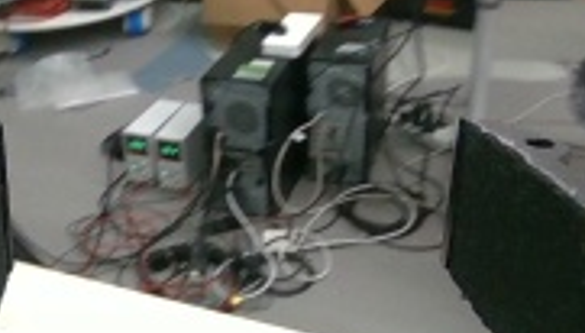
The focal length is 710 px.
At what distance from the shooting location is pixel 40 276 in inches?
20.53

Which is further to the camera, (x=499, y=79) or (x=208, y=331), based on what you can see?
(x=499, y=79)

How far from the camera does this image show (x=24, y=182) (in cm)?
192.0

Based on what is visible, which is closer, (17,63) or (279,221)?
(279,221)

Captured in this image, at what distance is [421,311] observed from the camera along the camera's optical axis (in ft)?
4.902

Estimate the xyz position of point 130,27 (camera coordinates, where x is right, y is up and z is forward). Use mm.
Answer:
(-696, 600, 2950)

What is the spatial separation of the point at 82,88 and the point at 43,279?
2.049 meters

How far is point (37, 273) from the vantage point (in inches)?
20.71

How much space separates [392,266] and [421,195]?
11.05 inches

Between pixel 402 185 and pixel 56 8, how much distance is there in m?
1.701

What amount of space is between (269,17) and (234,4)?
0.151 m

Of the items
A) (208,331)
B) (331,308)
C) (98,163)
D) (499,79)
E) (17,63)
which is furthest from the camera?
(17,63)

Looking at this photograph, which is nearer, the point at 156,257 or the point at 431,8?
the point at 156,257

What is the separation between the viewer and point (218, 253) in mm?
1606

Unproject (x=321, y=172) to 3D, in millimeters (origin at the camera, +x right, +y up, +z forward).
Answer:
(63, -15, 1778)

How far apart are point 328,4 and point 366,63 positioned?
0.891 m

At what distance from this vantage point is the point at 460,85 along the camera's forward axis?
2.274 m

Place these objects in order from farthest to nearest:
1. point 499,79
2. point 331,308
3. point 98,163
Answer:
point 499,79, point 98,163, point 331,308

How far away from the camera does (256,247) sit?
1.603 metres

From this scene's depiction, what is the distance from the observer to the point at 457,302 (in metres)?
1.524

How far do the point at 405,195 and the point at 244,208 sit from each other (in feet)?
1.304

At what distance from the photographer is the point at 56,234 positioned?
1.705 m

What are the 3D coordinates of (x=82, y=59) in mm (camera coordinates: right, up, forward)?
(-814, 415, 2630)
